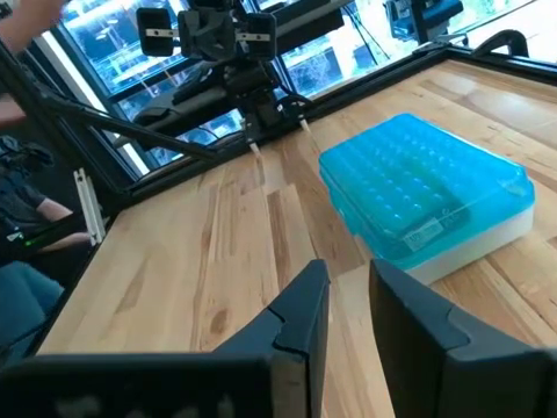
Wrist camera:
- the blue lid at 421,189 horizontal side vs hand: right
- the blue lid at 421,189 along-axis distance ahead of gripper: 0.20 meters
